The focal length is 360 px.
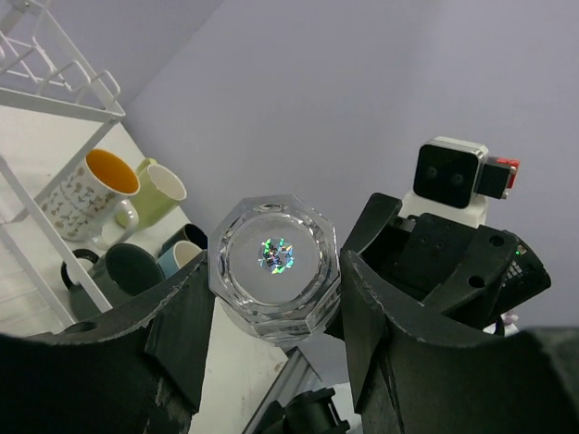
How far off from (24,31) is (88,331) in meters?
0.726

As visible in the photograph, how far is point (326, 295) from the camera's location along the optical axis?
0.425 ft

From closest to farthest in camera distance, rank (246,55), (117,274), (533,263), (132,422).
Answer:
(132,422) < (533,263) < (117,274) < (246,55)

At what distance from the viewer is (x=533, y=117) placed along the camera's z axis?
2.224ft

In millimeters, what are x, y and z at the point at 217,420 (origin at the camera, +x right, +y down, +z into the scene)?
(-108, 305, 538)

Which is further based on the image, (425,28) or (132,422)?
(425,28)

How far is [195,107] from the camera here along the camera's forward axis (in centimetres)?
88.0

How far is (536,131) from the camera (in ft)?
2.226

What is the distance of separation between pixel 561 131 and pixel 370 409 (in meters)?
0.785

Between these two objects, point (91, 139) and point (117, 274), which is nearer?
point (91, 139)

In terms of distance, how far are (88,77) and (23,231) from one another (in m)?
0.244

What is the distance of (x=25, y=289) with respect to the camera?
438mm

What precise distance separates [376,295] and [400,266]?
0.454 feet

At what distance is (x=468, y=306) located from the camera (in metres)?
0.192

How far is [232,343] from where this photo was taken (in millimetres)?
683

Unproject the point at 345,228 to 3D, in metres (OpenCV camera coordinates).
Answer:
(0.123, 0.025, 0.799)

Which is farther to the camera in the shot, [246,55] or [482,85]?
[246,55]

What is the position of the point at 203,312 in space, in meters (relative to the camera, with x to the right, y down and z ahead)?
(-0.030, 0.033, 0.125)

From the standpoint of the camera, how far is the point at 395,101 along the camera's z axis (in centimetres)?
75.0

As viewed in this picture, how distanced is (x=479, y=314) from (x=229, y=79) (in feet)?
2.607

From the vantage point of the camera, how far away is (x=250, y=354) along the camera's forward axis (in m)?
0.704

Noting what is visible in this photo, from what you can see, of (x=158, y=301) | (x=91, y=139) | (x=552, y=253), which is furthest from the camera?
(x=552, y=253)

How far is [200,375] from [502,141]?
75.8 cm
